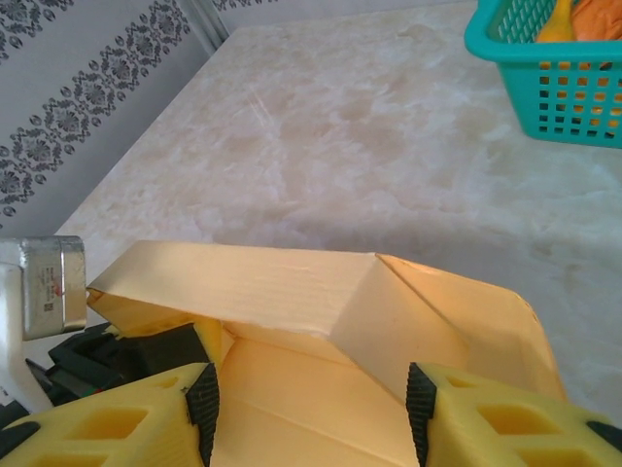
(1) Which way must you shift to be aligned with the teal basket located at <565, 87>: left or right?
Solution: I'm going with right.
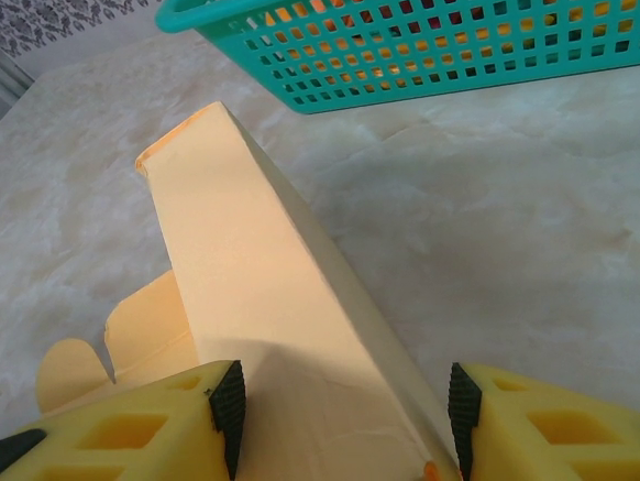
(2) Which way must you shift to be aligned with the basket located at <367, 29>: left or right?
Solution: I'm going with right.
